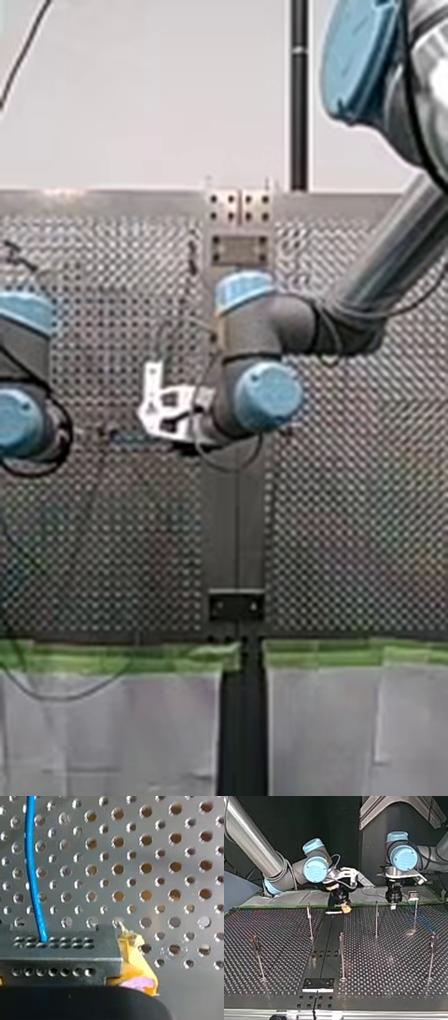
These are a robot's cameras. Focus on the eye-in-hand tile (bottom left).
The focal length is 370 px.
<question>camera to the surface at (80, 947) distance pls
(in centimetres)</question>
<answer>11.8cm.</answer>
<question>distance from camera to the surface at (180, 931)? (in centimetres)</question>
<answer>27.6cm.</answer>
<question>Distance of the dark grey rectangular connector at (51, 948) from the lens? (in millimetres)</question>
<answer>116mm.</answer>
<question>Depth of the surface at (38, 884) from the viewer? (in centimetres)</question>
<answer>28.6cm.</answer>
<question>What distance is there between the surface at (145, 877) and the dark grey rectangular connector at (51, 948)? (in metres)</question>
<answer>0.170m.</answer>
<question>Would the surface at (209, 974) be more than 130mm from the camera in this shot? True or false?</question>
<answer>True.</answer>
